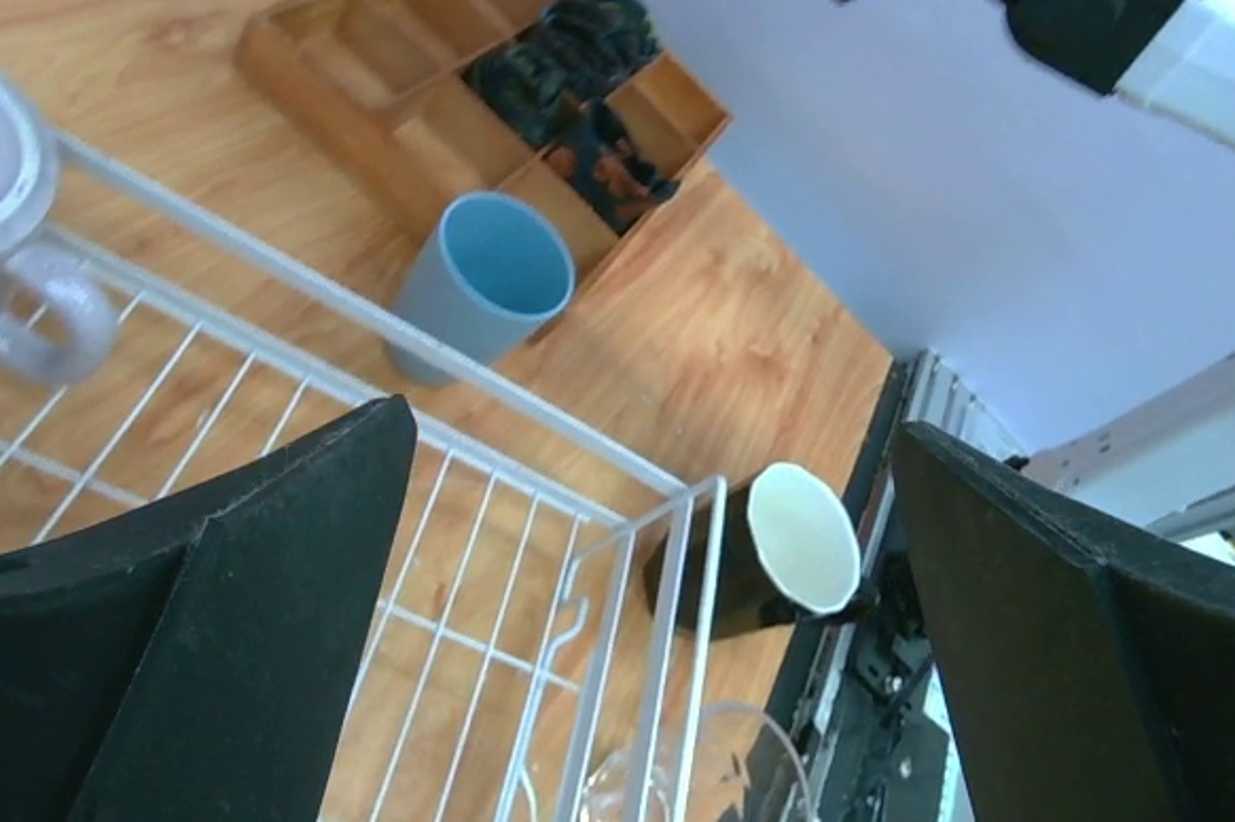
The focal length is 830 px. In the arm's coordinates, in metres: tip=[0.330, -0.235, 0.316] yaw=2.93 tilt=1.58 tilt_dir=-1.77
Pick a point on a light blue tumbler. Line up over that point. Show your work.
Light blue tumbler: at (492, 276)
Spot straight below the gripper: (247, 747)
Offset right in the picture: about 0.043 m
Offset up in the picture: about 0.249 m
Picture right, in the arm's axes = (cos(yaw), sin(yaw)) = (cos(2.93), sin(2.93)) = (-0.978, 0.210)
Picture up, in the arm's axes = (-sin(yaw), cos(yaw)) = (-0.210, -0.978)
Move = offset right * picture right + offset up * picture up = 0.043 * (-0.978, 0.210) + 0.249 * (-0.210, -0.978) = (-0.094, -0.234) m
New position = tip + move = (0.330, -0.235) + (-0.094, -0.234) = (0.236, -0.469) m
Distance to move = sqrt((-0.094)^2 + (-0.234)^2) = 0.252 m
Already lined up (within 0.02 m)? 0.252 >= 0.02, so no
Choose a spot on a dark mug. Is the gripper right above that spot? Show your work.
Dark mug: at (789, 545)
Spot straight below the gripper: (247, 747)
Offset right in the picture: about 0.221 m
Offset up in the picture: about 0.117 m
Picture right, in the arm's axes = (cos(yaw), sin(yaw)) = (cos(2.93), sin(2.93)) = (-0.978, 0.210)
Picture up, in the arm's axes = (-sin(yaw), cos(yaw)) = (-0.210, -0.978)
Move = offset right * picture right + offset up * picture up = 0.221 * (-0.978, 0.210) + 0.117 * (-0.210, -0.978) = (-0.241, -0.068) m
New position = tip + move = (0.330, -0.235) + (-0.241, -0.068) = (0.089, -0.303) m
Distance to move = sqrt((-0.241)^2 + (-0.068)^2) = 0.250 m
Lined up (within 0.02 m)? 0.250 >= 0.02, so no
